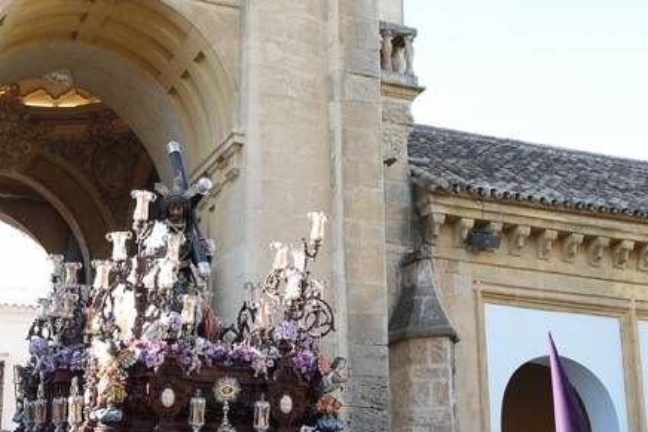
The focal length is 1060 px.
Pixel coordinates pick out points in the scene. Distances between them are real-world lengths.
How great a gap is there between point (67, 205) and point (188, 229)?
8.21m

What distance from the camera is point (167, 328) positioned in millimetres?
8469

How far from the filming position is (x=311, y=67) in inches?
494

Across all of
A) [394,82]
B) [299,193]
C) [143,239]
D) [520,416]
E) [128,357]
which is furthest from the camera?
[520,416]

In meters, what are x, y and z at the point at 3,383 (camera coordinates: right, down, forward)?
(-9.45, 4.95, 30.79)

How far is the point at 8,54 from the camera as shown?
508 inches

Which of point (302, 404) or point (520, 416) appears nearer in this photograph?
point (302, 404)

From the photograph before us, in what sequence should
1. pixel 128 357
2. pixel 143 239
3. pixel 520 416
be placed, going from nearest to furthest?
pixel 128 357 → pixel 143 239 → pixel 520 416

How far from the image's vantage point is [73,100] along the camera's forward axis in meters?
17.0

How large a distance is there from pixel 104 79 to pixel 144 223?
4.72 metres

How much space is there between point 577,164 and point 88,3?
970cm

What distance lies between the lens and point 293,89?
12.3 metres

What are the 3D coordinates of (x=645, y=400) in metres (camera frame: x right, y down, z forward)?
(4.77, 2.74, 15.73)

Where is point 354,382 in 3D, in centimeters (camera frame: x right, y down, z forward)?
(33, 182, 1150)

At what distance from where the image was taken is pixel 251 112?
12.0m

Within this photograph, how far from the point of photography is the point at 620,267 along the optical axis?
1601 centimetres

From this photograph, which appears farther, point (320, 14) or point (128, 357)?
point (320, 14)

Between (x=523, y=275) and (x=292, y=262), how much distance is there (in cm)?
523

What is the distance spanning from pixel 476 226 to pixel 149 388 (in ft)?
24.6

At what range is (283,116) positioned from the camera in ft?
39.9

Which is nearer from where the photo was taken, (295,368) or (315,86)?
(295,368)

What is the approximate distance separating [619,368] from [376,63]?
6.32 meters

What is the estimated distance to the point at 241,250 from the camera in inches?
459
